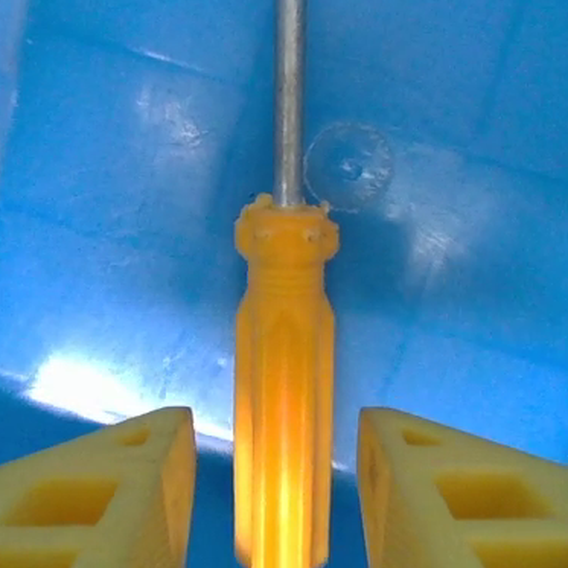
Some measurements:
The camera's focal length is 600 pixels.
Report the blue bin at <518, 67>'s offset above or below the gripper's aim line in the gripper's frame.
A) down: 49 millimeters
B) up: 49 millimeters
B
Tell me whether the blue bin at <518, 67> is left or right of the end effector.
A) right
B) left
A
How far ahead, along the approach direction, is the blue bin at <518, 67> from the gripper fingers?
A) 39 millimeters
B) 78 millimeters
A
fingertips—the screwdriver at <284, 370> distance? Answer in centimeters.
1.1 centimeters
